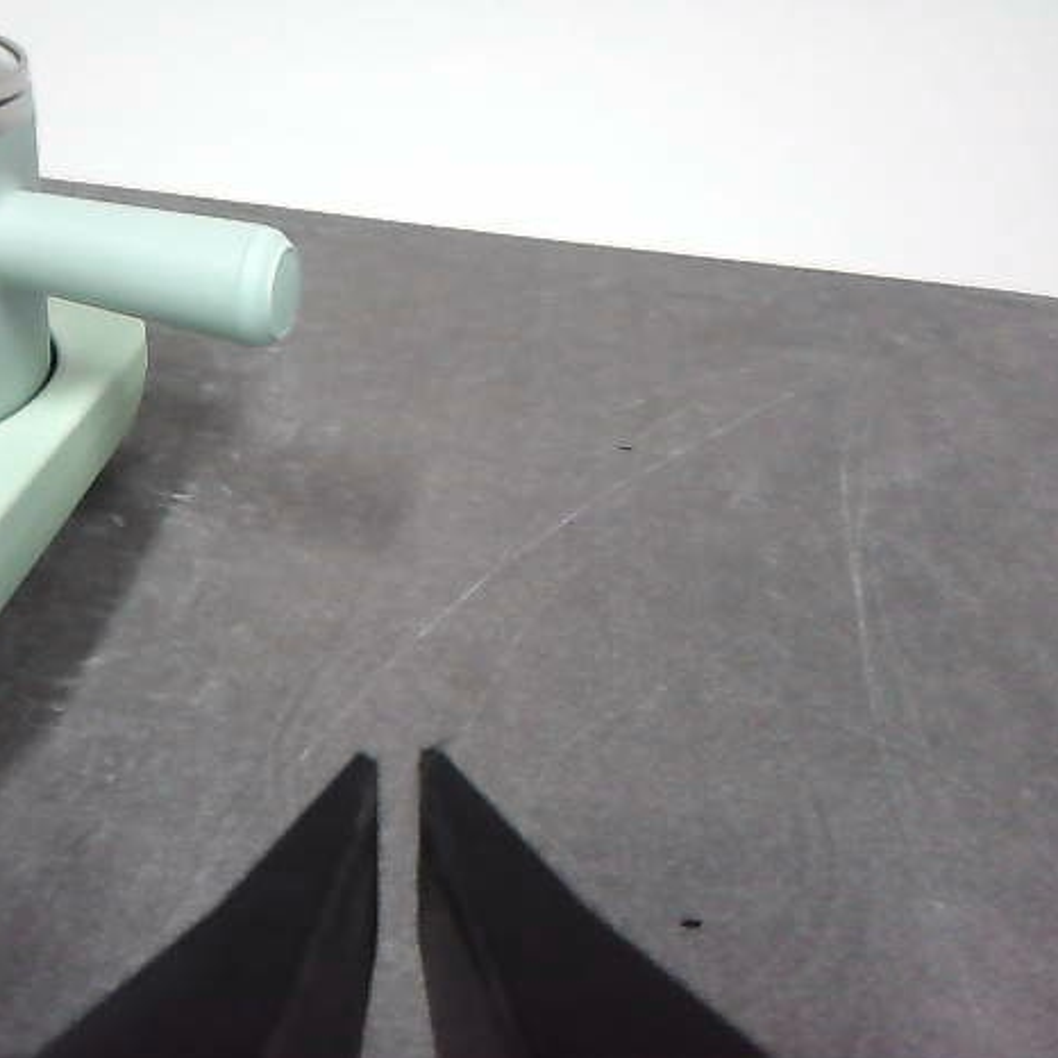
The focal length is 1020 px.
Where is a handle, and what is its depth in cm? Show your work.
Location: (139, 259)
Edge pixels: (126, 314), (152, 209)
Apparent size = √((152 − 126)² + (314 − 209)²) = 108 px
True size ≈ 2.9 cm
Depth = focal length × true size ÷ apparent size = 1020 × 2.9 ÷ 108 = 27.4 cm
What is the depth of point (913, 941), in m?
0.25
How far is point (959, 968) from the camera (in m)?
0.25
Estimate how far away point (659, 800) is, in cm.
28.3
